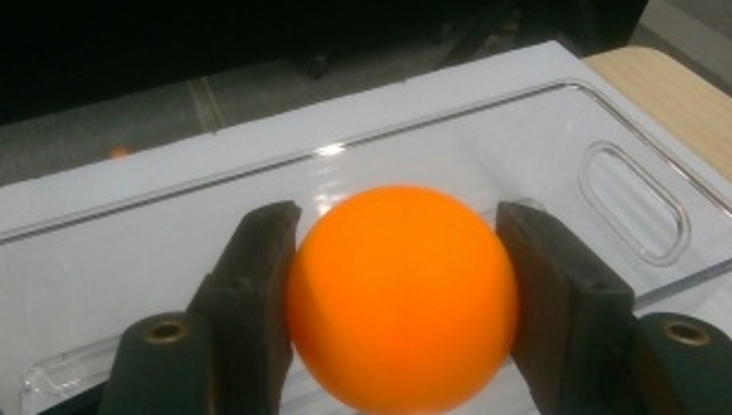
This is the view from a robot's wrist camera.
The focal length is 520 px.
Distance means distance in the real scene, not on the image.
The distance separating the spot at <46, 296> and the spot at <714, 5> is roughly 221.1 centimetres.
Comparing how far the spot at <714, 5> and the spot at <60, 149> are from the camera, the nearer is the spot at <60, 149>.
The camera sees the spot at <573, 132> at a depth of 23.1 centimetres.
